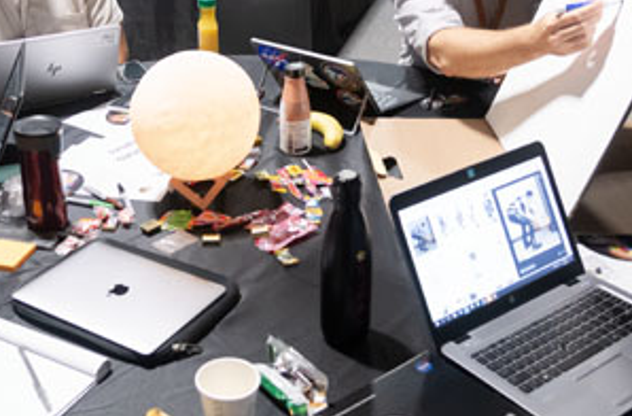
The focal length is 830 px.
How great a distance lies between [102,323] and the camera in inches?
52.1

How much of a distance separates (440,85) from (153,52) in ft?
7.23

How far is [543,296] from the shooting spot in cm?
144

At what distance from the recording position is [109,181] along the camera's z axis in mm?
1778

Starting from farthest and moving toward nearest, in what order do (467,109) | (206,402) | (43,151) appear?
(467,109) → (43,151) → (206,402)

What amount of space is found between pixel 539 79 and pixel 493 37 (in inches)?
5.8

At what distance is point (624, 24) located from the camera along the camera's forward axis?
70.0 inches

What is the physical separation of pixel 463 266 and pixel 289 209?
0.46 m

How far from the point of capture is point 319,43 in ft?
14.8

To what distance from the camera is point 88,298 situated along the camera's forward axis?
1.38m

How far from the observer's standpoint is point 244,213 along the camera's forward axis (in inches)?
65.6

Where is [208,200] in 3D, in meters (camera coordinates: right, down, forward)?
(-0.22, -0.02, 1.67)

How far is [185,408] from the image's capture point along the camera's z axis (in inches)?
47.2

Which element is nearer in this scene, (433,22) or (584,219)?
(584,219)

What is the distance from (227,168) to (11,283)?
461 mm

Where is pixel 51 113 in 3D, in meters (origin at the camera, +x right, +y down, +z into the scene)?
(-0.69, -0.24, 2.10)

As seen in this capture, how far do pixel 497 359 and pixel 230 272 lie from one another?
1.56ft

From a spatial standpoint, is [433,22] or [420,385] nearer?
[420,385]

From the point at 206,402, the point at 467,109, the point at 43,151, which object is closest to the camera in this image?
the point at 206,402

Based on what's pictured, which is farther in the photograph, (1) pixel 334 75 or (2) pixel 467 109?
(2) pixel 467 109

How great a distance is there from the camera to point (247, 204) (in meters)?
1.70

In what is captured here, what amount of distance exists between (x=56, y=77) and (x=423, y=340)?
1.21 m

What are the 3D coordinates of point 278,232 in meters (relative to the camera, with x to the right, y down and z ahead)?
(-0.07, 0.05, 1.60)
